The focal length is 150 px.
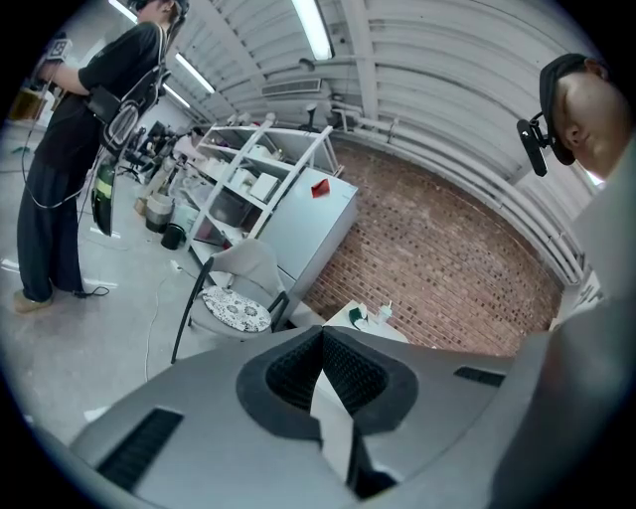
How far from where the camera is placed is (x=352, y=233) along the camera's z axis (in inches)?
68.82

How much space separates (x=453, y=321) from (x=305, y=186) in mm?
2087

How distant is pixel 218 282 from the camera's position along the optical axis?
133.1cm

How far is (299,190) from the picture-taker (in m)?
1.271

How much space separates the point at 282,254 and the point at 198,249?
4.117ft

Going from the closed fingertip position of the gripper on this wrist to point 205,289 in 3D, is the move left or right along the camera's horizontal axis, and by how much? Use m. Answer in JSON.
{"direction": "left", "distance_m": 0.666}

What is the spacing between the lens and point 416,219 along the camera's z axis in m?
1.555

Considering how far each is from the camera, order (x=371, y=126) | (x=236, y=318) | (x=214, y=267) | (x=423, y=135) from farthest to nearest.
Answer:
1. (x=371, y=126)
2. (x=423, y=135)
3. (x=214, y=267)
4. (x=236, y=318)

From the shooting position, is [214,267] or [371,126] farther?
[371,126]

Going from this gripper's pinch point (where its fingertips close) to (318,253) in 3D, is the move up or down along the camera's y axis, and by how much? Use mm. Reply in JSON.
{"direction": "up", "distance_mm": 53}

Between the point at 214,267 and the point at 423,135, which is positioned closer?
the point at 214,267

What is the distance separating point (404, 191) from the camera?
1641mm

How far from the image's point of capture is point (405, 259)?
152.8 cm

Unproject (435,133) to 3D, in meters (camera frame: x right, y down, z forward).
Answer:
(1.470, -1.529, 1.337)

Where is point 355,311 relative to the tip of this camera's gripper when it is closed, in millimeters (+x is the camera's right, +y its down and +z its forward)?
(195, 294, 733)

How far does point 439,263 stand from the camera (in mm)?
1408

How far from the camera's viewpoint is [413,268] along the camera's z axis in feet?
4.877

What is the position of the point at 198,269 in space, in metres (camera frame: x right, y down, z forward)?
(-1.494, 0.208, 1.536)

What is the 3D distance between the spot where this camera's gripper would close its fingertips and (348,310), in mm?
951

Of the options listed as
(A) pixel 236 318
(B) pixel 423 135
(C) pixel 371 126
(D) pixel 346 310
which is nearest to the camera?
(A) pixel 236 318

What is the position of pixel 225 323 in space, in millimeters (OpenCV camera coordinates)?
(-452, 335, 604)

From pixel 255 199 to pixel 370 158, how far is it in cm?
161.5

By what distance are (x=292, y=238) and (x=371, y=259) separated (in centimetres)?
92.2

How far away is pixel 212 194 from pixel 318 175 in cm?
142.4

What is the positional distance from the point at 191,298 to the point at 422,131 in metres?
2.843

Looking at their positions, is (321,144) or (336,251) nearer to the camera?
(321,144)

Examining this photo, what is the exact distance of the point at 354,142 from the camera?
1.961 m
